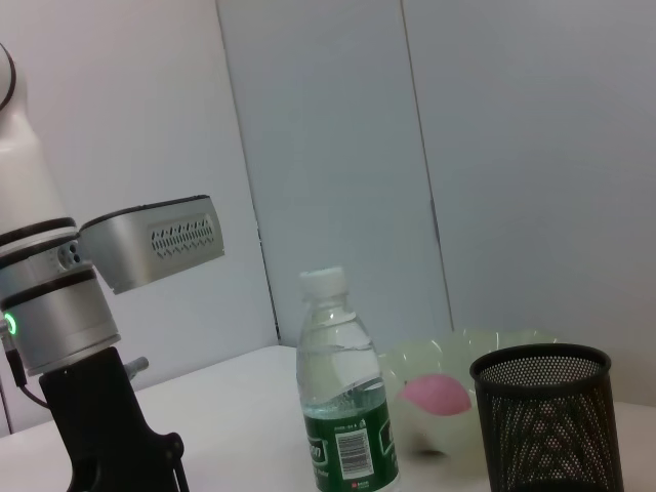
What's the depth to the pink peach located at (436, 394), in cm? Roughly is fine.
51 centimeters from the camera.
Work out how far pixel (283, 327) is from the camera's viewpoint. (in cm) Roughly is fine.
Its depth is about 101 centimeters.
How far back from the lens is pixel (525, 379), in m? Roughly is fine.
It's about 0.42 meters away.
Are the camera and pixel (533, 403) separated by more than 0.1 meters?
yes
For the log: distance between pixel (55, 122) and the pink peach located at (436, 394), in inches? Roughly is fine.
Roughly 25 inches in a straight line.
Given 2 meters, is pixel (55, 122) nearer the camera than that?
yes
